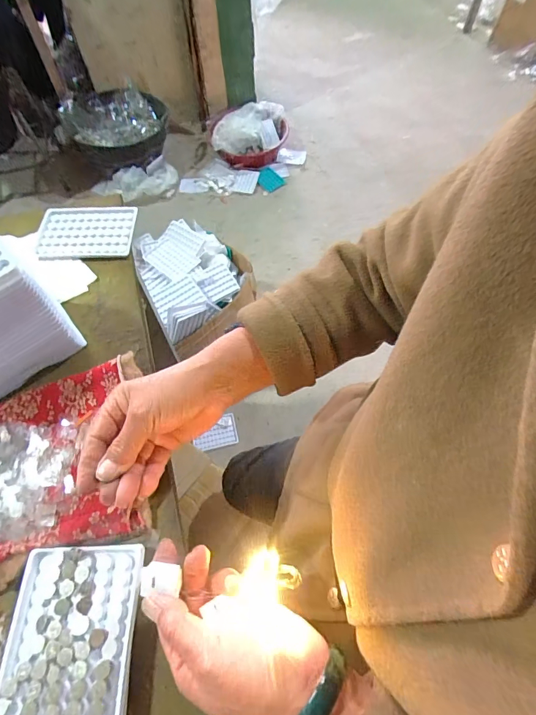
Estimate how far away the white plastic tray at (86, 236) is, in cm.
51.3
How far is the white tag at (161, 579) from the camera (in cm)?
25.7
